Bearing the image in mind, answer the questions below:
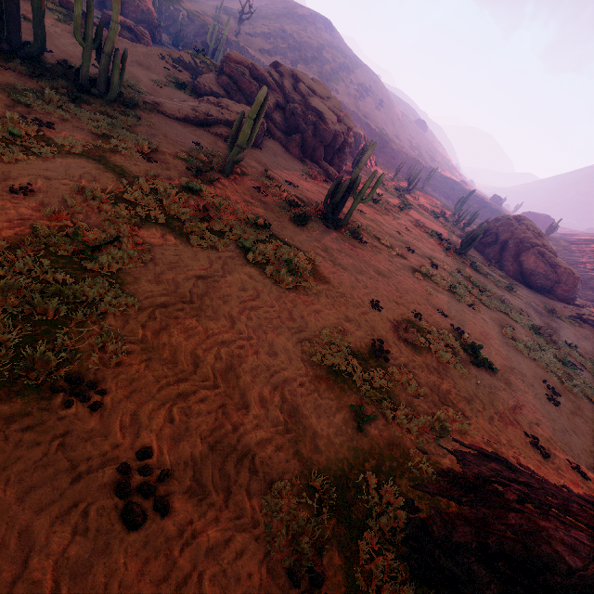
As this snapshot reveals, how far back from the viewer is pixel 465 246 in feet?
79.0

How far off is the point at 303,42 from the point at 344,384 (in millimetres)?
82119

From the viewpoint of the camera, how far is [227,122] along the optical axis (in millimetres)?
17078

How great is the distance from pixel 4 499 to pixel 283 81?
28.1m

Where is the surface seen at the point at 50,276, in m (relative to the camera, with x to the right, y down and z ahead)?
(-4.08, -0.35, 4.91)

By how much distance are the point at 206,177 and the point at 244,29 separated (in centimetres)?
7187

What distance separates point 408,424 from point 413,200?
3906cm

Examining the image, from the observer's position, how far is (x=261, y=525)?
373 cm

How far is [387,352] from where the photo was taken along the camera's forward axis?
321 inches

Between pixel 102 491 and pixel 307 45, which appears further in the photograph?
pixel 307 45

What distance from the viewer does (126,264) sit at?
5.96m

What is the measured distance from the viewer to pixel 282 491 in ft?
13.6

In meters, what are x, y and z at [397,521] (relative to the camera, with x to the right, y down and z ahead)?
(1.51, 3.35, 4.45)

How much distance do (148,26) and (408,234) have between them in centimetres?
3748

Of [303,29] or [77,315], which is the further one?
[303,29]

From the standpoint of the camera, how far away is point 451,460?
5.70 m

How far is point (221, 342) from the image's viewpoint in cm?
568

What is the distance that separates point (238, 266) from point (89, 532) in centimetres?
586

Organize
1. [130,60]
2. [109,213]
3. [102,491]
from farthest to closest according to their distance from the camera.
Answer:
[130,60] → [109,213] → [102,491]

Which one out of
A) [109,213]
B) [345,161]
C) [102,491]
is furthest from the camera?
[345,161]

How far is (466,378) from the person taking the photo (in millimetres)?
9266

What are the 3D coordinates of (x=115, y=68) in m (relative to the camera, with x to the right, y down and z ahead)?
(-7.03, -8.86, 11.50)

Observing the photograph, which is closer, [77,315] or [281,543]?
[281,543]
